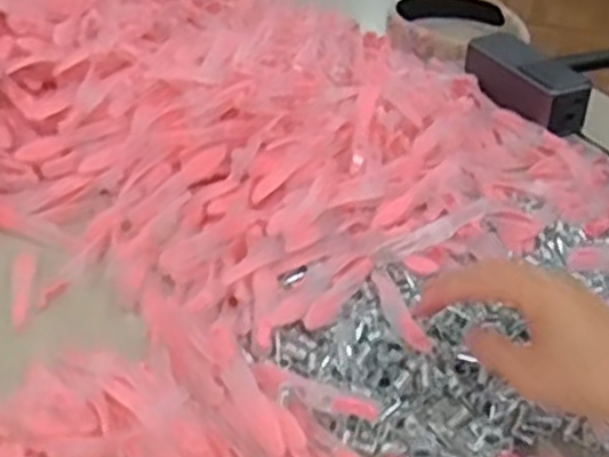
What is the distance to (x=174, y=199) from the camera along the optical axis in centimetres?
58.8

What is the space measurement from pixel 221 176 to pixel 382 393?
0.737 ft

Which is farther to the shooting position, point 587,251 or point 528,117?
point 528,117

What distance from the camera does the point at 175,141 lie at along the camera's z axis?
619 millimetres

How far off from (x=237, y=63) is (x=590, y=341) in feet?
1.221

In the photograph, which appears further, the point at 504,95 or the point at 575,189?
the point at 504,95

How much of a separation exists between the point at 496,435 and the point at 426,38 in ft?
1.668

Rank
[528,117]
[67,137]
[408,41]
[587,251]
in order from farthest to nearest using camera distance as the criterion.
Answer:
[408,41] > [528,117] > [67,137] > [587,251]

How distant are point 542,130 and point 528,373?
0.377 metres

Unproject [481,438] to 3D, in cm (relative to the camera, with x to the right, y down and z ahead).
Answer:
(9.4, 11.1, 43.6)

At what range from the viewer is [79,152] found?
2.042ft

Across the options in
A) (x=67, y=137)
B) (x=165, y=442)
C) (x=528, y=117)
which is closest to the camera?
(x=165, y=442)

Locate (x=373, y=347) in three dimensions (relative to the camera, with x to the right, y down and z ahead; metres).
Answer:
(0.039, 0.068, 0.475)

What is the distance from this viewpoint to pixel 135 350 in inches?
19.57

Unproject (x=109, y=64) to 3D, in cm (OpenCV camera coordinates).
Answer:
(-14.0, -12.0, 65.5)

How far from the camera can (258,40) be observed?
0.677 m

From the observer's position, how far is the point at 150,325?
1.696 ft

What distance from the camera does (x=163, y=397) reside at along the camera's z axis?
17.62 inches

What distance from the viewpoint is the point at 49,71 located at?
661 millimetres

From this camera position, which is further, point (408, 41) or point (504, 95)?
point (408, 41)

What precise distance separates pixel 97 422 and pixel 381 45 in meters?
0.531

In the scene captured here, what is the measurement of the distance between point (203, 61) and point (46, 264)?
192 mm

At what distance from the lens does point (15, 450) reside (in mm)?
418
